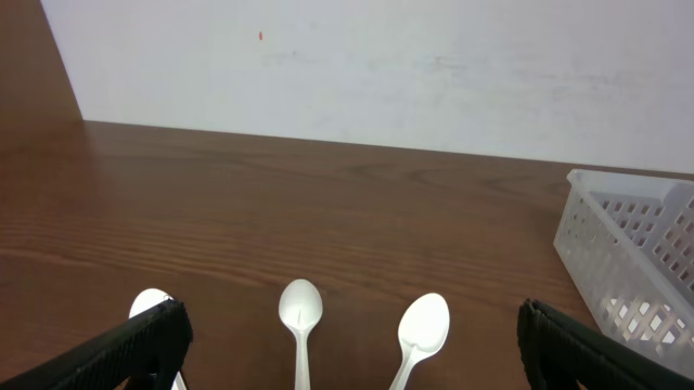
Operator: Okay, the surface at 14,204 versus the surface at 103,106: which one's closer to the camera?
Robot: surface at 14,204
Operator: What distance is the surface at 583,328 from the camera at? I need it in m. Number only.
Robot: 0.073
Operator: What distance is there between the surface at 11,98 and the surface at 65,238? I need it in m. Number only.
Robot: 0.321
Operator: How far does the surface at 277,70 lie from the point of view of this shot? I need it in m. Number only.
Robot: 0.562
Operator: Estimate depth: the surface at 54,169. I need it in m. Number only.
Robot: 0.485
Operator: Does the surface at 65,238 lie beyond 0.15 m of the camera? Reply YES or NO.
Robot: YES.
Operator: I'd like to know the distance between the surface at 277,70 and the surface at 103,106. I need it in m. Number only.
Robot: 0.336
